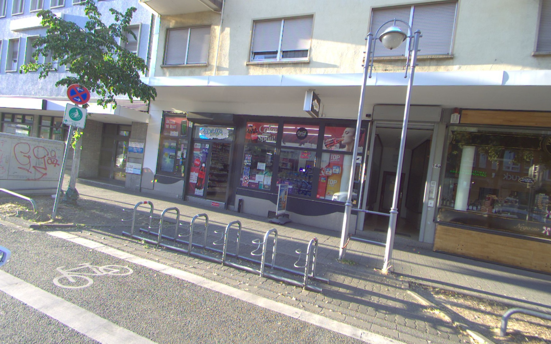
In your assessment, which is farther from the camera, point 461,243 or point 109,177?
point 109,177

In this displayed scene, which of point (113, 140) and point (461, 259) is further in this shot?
point (113, 140)

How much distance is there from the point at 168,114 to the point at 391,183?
33.8 feet

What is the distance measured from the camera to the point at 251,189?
964 centimetres

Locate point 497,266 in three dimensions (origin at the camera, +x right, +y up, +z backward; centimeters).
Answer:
(523, -198, -671)

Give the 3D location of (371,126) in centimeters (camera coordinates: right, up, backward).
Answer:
(278, 149, -828)

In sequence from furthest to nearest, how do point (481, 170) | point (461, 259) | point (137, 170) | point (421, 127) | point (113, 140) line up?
point (481, 170) > point (113, 140) > point (137, 170) > point (421, 127) > point (461, 259)

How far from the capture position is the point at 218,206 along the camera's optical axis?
10176mm

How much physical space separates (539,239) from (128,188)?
44.0 feet

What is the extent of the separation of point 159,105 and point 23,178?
198 inches

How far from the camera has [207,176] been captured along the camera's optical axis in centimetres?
1038

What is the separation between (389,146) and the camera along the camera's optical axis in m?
12.5

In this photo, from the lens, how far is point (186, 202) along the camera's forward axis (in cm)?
1057

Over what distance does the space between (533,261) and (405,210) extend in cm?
623

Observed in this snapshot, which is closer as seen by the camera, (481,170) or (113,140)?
(113,140)

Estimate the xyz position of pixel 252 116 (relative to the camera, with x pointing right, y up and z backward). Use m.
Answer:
(-0.85, 2.10, -9.72)

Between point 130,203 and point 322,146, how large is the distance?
626 cm

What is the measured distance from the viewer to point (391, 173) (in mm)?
13407

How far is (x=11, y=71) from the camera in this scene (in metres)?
15.8

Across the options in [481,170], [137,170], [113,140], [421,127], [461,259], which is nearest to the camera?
[461,259]

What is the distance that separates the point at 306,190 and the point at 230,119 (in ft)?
11.8

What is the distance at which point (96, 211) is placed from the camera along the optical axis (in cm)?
730

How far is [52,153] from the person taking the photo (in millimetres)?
8684
